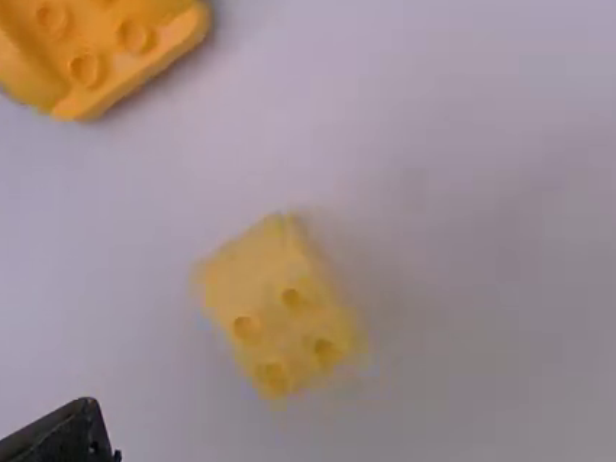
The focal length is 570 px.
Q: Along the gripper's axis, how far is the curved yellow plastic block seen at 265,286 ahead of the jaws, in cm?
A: 7 cm
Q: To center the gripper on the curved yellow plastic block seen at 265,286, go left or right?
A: left
